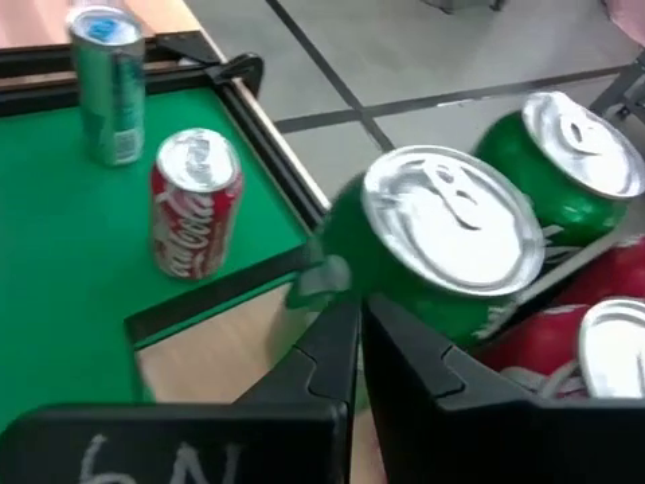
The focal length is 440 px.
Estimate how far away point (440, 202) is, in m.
0.130
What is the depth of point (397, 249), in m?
0.117
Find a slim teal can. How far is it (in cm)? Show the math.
Pixel: (110, 81)
Edge pixels: (80, 90), (143, 79)
Span in pixels = √((143 - 80)² + (90 - 79)²) = 64 px
Real span ≈ 4.9 cm
Distance from the camera = focal length · real span / span in pixels = 440 · 4.9 / 64 = 33.7 cm
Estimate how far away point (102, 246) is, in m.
0.369
